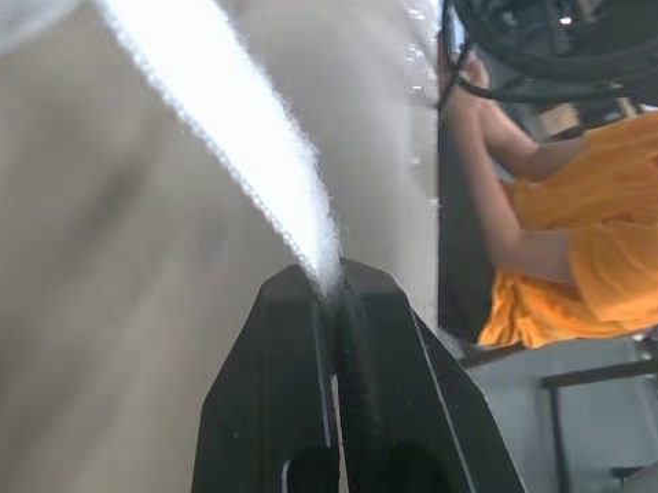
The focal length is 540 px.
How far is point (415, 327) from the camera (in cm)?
7.2
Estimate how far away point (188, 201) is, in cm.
12.1
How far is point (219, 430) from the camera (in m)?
0.063
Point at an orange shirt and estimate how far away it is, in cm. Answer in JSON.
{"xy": [636, 221], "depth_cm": 83.9}
